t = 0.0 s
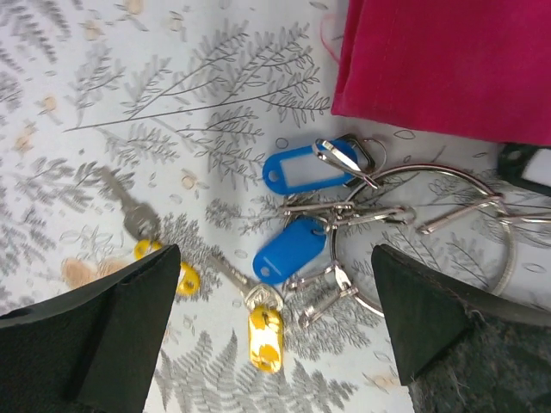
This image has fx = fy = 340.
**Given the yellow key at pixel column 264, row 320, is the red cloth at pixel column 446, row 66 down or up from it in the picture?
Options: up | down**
up

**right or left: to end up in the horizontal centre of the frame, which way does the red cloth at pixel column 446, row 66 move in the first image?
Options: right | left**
left

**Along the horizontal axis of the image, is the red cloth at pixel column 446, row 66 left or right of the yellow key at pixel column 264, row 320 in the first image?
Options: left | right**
right

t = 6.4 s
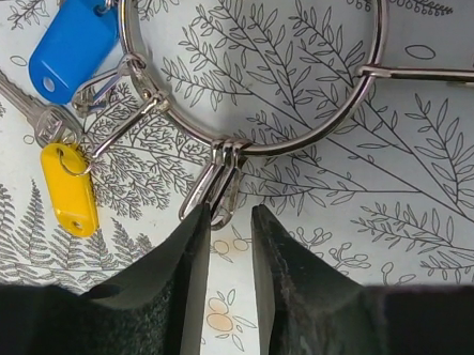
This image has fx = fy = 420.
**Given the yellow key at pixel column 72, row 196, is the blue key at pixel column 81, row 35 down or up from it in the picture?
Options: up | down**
up

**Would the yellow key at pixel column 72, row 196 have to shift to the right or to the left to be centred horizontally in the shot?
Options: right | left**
right

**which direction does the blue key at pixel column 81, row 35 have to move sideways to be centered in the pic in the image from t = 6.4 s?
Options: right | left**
right

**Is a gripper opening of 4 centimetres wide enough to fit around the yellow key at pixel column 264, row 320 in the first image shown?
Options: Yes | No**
Yes

